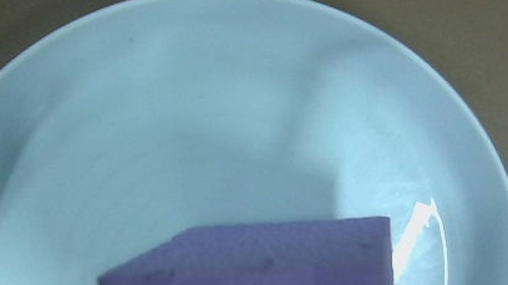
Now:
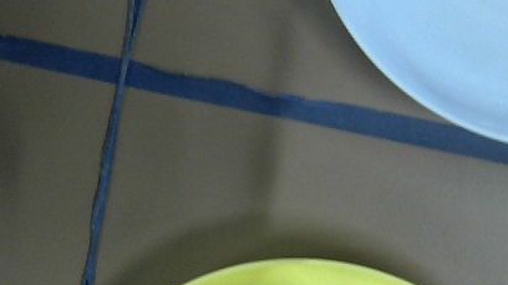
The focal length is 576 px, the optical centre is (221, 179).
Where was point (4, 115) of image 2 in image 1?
out of view
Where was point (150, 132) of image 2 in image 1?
out of view
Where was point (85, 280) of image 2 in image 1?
out of view
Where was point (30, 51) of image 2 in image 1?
out of view
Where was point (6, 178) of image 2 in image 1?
out of view
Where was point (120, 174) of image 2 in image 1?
out of view
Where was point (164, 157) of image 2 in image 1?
out of view
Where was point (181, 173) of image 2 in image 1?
out of view
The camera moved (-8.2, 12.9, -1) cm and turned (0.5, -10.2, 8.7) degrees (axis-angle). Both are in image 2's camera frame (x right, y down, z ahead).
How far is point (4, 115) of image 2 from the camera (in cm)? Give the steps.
Match in image 1: out of view, so can't triangulate
Depth by eye ≈ 23.4 cm
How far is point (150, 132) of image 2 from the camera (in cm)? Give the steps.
Match in image 1: out of view, so can't triangulate
Depth by eye ≈ 22.9 cm
